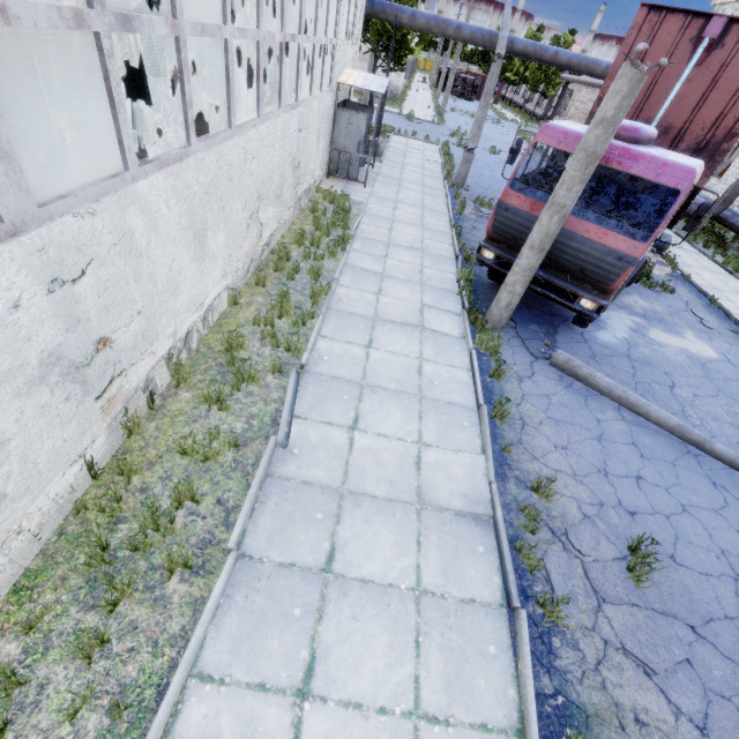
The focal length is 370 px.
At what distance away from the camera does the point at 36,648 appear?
310 centimetres

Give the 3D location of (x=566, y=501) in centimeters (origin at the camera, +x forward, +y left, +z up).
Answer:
(525, -280, -188)

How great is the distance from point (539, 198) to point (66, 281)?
7.75 meters

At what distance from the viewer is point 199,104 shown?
1673 centimetres

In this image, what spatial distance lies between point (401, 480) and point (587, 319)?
635 centimetres

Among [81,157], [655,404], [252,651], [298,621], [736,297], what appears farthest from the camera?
[736,297]

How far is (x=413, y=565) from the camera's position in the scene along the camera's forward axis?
4191 millimetres

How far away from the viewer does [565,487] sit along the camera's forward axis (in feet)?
17.8

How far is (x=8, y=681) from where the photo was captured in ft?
9.41

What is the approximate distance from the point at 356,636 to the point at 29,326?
3.97m

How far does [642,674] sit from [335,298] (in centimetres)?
721

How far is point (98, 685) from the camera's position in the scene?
3.00 meters

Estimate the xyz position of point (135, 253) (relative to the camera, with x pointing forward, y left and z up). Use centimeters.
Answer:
(404, 256, 127)

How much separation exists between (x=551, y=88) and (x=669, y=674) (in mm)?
59319

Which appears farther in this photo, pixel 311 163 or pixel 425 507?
pixel 311 163

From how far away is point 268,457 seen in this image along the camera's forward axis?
467cm

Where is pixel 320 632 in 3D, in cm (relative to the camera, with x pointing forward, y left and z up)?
(356, 47, -253)

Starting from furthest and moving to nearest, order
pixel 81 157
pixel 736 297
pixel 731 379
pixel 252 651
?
pixel 736 297 → pixel 81 157 → pixel 731 379 → pixel 252 651

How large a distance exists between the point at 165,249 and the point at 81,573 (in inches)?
142

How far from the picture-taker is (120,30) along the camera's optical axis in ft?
10.6

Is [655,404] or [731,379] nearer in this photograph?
[655,404]

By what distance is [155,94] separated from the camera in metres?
14.5
